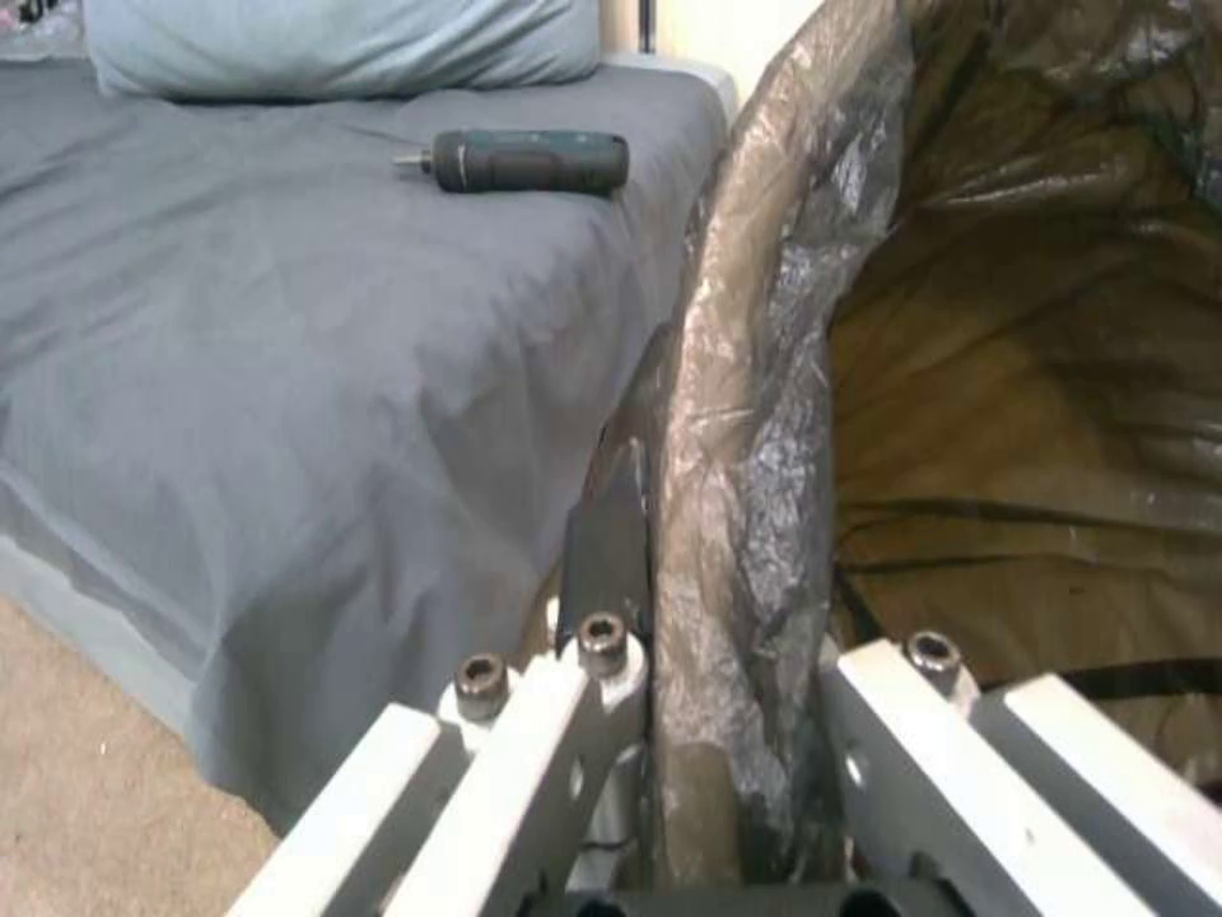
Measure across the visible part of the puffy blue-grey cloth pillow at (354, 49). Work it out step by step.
Physical size: about 63.5 cm
Edges: (89, 49), (600, 49)
Size in the image = 600 - 89 = 511 px
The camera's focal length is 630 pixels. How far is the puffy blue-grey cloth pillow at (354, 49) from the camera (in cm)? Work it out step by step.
Depth = focal length * physical size / size in the image = 630 * 63.5 / 511 = 78.3 cm
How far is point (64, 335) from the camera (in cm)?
38.7
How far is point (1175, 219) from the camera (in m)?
0.170
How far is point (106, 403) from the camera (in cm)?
33.8
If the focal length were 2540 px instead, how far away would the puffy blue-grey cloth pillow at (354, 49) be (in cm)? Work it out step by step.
Depth = focal length * physical size / size in the image = 2540 * 63.5 / 511 = 315.6 cm
